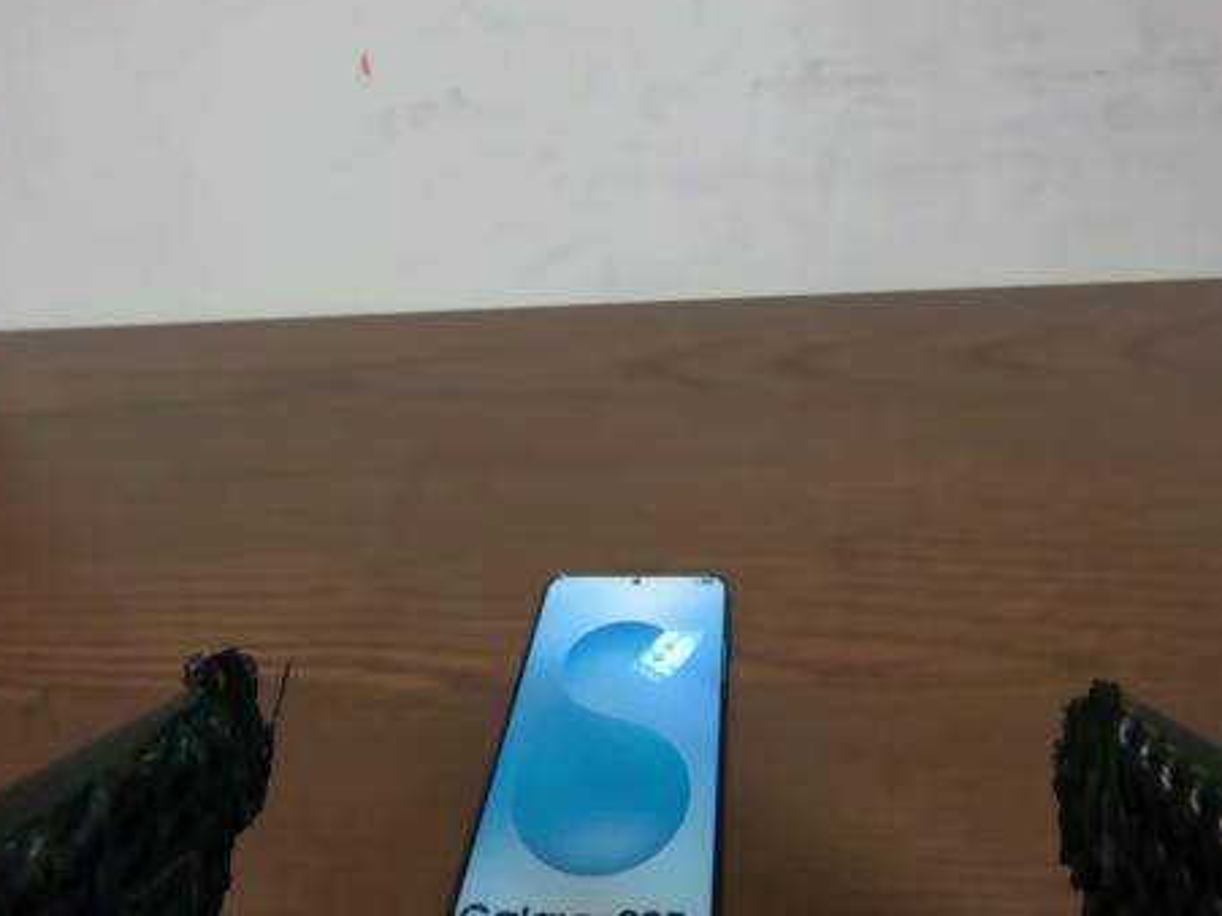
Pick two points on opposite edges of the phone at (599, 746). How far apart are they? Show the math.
Actual size ≈ 7.4 cm
Opposite edges: (499, 743), (724, 751)
Size in the image = √((724 - 499)² + (751 - 743)²) = 225 px
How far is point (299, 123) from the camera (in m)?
0.557
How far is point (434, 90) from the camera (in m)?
0.546
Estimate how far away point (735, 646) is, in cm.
33.3
